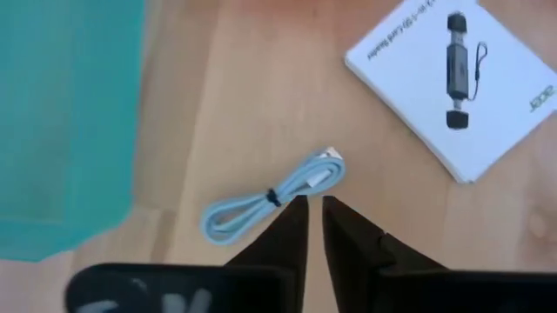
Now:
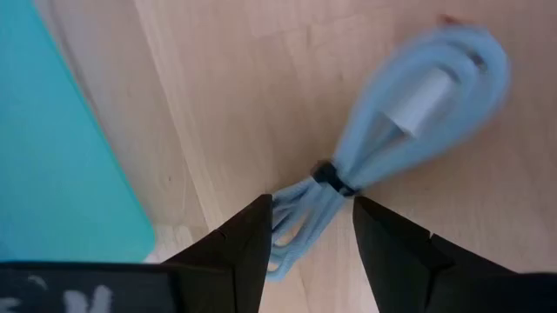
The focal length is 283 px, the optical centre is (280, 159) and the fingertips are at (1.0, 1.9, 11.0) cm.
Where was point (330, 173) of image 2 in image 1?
[272, 196]
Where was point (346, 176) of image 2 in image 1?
[282, 197]
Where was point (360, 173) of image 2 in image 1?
[288, 197]
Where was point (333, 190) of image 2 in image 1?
[272, 203]
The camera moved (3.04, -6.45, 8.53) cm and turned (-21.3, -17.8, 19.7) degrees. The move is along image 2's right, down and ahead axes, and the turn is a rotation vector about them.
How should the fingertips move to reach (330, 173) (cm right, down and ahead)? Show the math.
Same point in image 1: (272, 196)
Lens distortion: small
Corrected for the turn = (272, 196) rotated by (21.3, 17.8, -19.7) degrees = (357, 74)
Parallax in y = 74 - 173 = -99 px
Pixels from centre = 74 - 159 = -85 px
Depth = (focal length * move down - pixels from centre * move ahead) / parallax = (283 * (-6.45) - (-85) * 8.53) / (-99) = (-1825.35 - (-725.05)) / (-99) = -1100.3 / (-99) = 11.1 cm
Right of the camera = (x - centre x) * depth / focal length = (330 - 280) * 11.1 / 283 = 2.0 cm
Down from the camera = (y - centre y) * depth / focal length = (173 - 159) * 11.1 / 283 = 0.5 cm
From the fingertips = (right, down, depth) - fingertips = (2.0, 0.5, 11.1) - (1.0, 1.9, 11.0) = (1.0, -1.4, 0.1) cm
If I closed now, would that point be between the fingertips? maybe
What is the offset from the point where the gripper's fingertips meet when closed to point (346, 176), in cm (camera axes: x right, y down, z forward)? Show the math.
Same point in image 1: (282, 197)
Lens distortion: small
Corrected for the turn = (282, 197) rotated by (21.3, 17.8, -19.7) degrees = (368, 71)
Parallax in y = 71 - 176 = -105 px
Pixels from centre = 71 - 159 = -88 px
Depth = (focal length * move down - pixels from centre * move ahead) / parallax = (283 * (-6.45) - (-88) * 8.53) / (-105) = (-1825.35 - (-750.64)) / (-105) = -1074.71 / (-105) = 10.2 cm
Right of the camera = (x - centre x) * depth / focal length = (346 - 280) * 10.2 / 283 = 2.4 cm
Down from the camera = (y - centre y) * depth / focal length = (176 - 159) * 10.2 / 283 = 0.6 cm
From the fingertips = (right, down, depth) - fingertips = (2.4, 0.6, 10.2) - (1.0, 1.9, 11.0) = (1.4, -1.3, -0.8) cm
If I closed now, would that point be between the fingertips? maybe
